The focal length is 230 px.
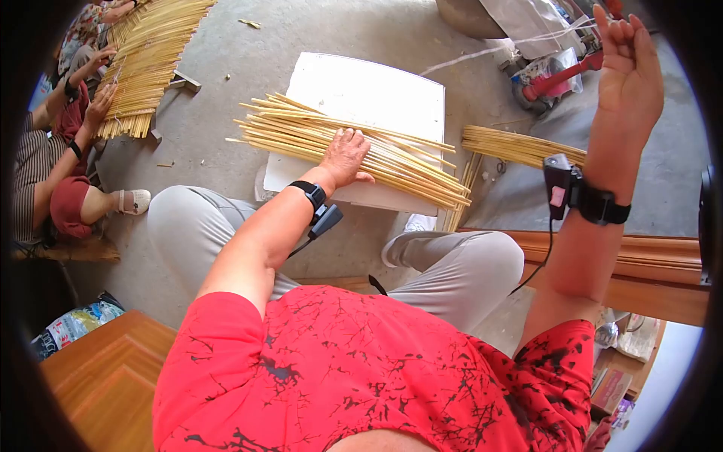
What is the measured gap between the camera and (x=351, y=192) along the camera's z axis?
52.7 centimetres

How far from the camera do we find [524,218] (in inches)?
23.56

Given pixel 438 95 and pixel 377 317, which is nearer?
pixel 377 317

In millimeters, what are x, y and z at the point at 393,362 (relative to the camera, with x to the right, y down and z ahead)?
(30, 138, 198)

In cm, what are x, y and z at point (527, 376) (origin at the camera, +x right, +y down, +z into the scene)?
(16.8, 15.7, 15.2)

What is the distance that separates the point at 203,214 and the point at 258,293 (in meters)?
0.178

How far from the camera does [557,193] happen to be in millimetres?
173

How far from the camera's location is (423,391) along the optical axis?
0.162 metres

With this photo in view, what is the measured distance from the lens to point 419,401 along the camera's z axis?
0.520 ft

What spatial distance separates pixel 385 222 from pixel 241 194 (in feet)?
1.618

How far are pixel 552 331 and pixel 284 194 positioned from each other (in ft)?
1.382

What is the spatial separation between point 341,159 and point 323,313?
0.302 m

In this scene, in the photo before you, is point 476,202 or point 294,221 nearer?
point 294,221

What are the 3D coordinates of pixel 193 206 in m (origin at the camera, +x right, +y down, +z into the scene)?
(-0.258, -0.026, 0.284)

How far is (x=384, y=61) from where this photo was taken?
781 mm

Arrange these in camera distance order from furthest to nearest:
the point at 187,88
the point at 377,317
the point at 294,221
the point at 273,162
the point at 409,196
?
the point at 187,88 → the point at 409,196 → the point at 273,162 → the point at 294,221 → the point at 377,317

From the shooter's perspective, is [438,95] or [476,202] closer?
[438,95]

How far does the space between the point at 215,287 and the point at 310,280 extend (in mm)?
566

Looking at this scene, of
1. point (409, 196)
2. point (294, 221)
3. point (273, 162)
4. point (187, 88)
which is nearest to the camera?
point (294, 221)

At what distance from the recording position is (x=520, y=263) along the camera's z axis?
0.362 m

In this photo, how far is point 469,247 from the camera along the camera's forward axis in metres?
0.403

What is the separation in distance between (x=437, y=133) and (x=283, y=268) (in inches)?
24.12

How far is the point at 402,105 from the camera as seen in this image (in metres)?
0.555
